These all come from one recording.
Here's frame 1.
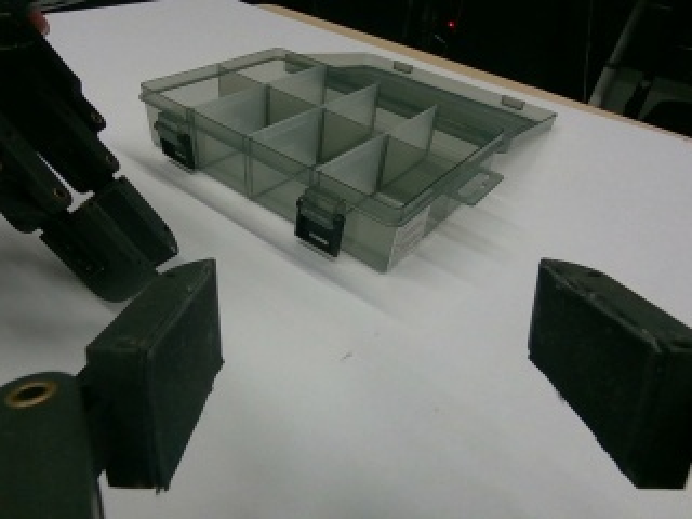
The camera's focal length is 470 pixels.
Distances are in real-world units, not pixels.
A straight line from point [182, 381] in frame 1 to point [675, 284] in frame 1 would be 28.1 cm long.
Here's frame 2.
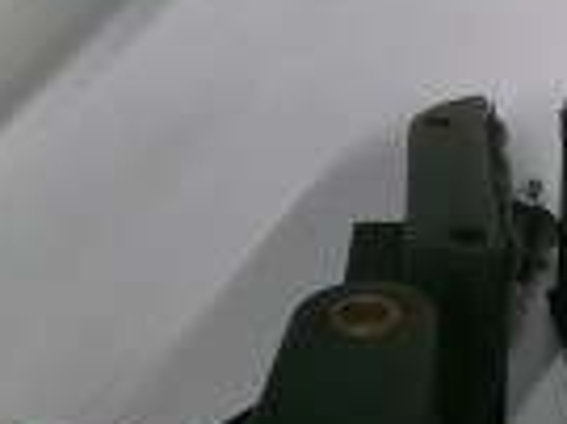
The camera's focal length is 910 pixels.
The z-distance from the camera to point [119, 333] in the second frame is 10.9 cm.
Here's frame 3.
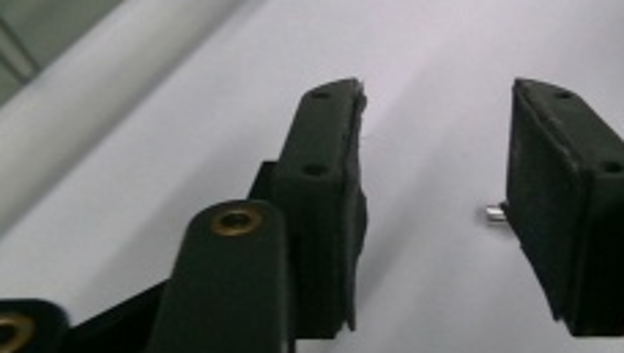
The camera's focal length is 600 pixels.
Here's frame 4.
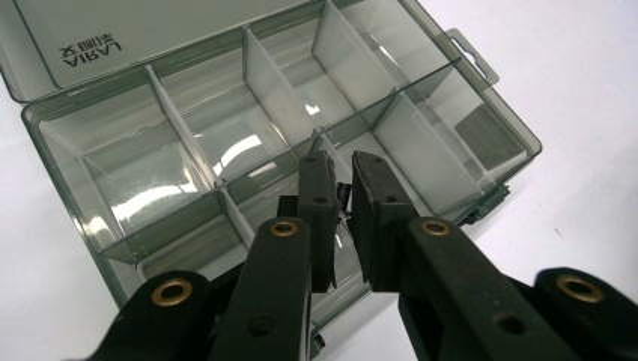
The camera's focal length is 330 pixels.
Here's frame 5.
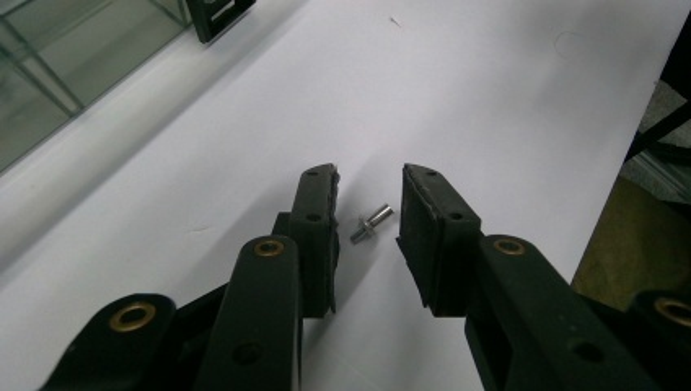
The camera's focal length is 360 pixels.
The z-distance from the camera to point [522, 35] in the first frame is 166.7 cm.
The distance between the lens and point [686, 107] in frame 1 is 112.0 cm.
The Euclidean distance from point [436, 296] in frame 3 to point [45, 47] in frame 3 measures 10.4 cm.
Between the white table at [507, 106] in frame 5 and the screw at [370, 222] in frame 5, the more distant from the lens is the white table.
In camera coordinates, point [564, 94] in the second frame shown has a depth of 11.4 cm.
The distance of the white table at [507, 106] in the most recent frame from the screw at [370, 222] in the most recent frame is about 8.4 cm.
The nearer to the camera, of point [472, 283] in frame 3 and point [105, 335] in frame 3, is point [105, 335] in frame 3.
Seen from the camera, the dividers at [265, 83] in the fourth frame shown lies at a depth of 16.5 cm.
